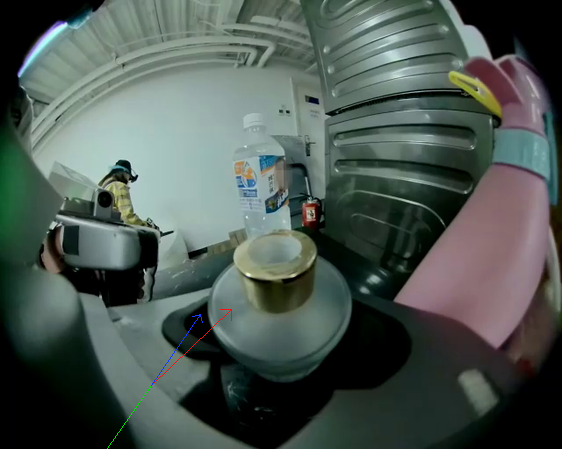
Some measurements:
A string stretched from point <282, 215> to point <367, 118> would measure 39.2 centimeters.
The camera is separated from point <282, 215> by 19.5 centimeters.
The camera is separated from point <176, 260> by 124.3 centimeters.
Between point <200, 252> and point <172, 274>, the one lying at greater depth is point <200, 252>.
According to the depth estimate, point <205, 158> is 138.9 centimeters from the camera.
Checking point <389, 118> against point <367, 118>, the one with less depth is point <389, 118>.
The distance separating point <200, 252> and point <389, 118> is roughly 220.4 centimeters.
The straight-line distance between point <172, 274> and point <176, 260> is 153.0 centimeters.
